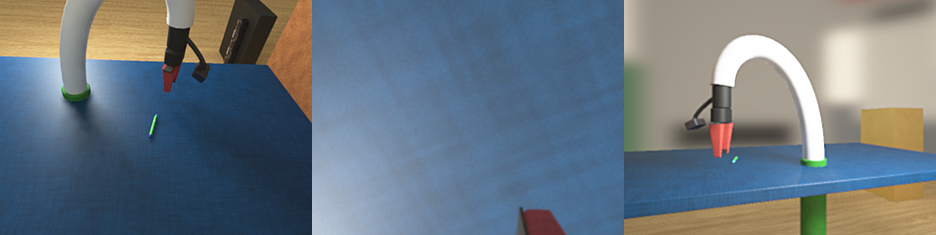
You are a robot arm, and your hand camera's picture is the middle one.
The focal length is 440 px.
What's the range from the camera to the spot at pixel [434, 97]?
That's 14.0 centimeters.
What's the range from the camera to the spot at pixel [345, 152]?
That's 14.9 centimeters.
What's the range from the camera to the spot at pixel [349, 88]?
That's 13.7 centimeters.
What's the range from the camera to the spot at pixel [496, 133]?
That's 14.8 centimeters.
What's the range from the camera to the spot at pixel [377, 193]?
That's 15.8 centimeters.
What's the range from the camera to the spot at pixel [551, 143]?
That's 15.1 centimeters.
